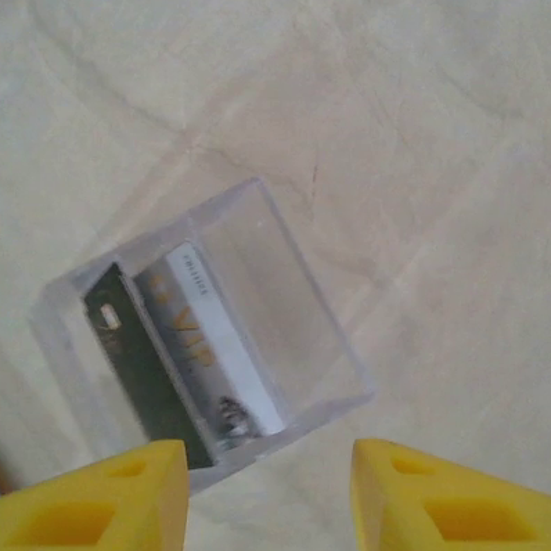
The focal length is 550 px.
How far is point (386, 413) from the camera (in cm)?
28.2
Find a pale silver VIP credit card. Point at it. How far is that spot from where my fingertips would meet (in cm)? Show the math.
Where the fingertips would meet: at (269, 468), depth ≈ 9.3 cm
Pale silver VIP credit card: at (213, 357), depth ≈ 22.2 cm
Forward = object depth − fingertip depth = 22.2 − 9.3 = 12.9 cm
Right of the fingertips ≈ -2.1 cm
Down from the fingertips ≈ 0.3 cm
Distance = √(forward² + right² + down²) = √(12.9² + (-2.1)² + 0.3²) = 13.1 cm
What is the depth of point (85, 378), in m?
0.26
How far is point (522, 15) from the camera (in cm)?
34.0
